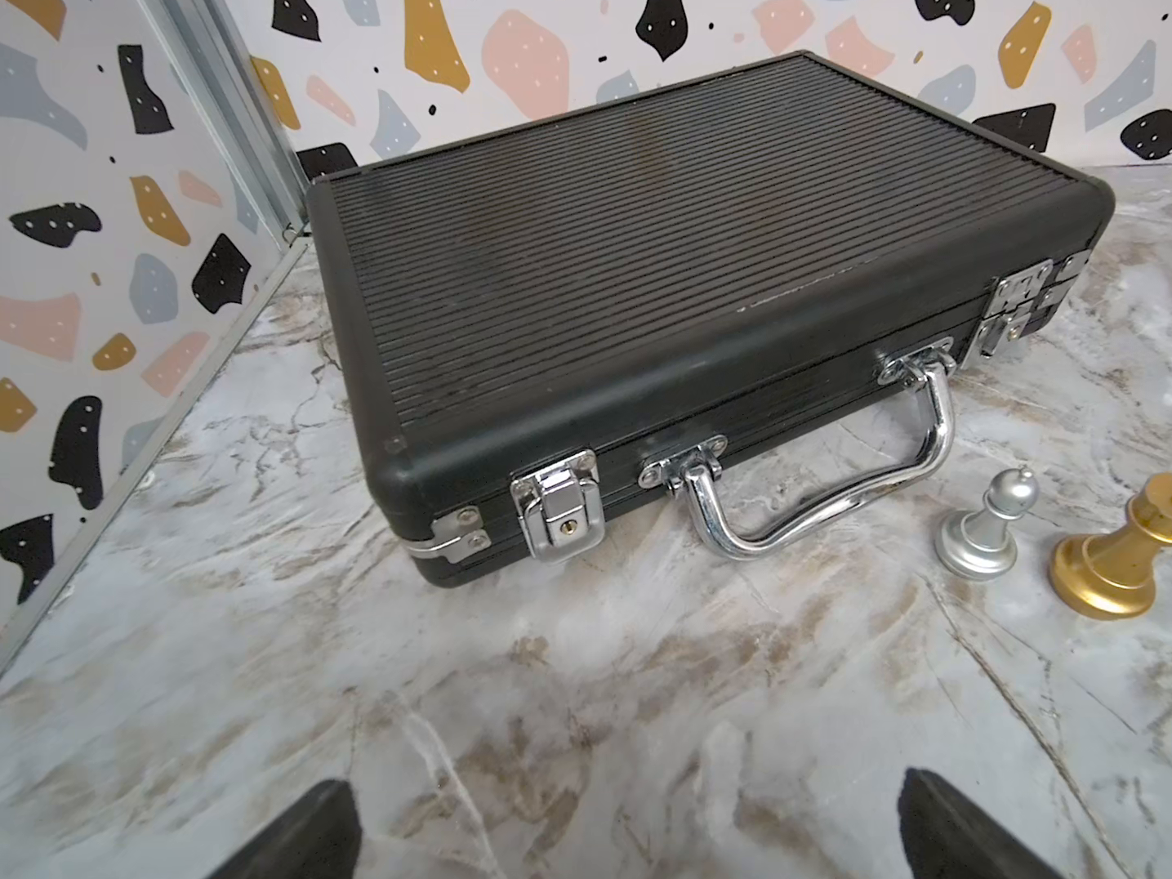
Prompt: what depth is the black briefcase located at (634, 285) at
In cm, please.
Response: 19.7 centimetres

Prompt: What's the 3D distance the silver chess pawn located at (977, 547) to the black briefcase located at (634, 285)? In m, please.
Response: 0.146 metres

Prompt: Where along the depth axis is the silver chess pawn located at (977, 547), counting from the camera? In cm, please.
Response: 18.7 centimetres

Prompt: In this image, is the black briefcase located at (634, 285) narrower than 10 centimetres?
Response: no

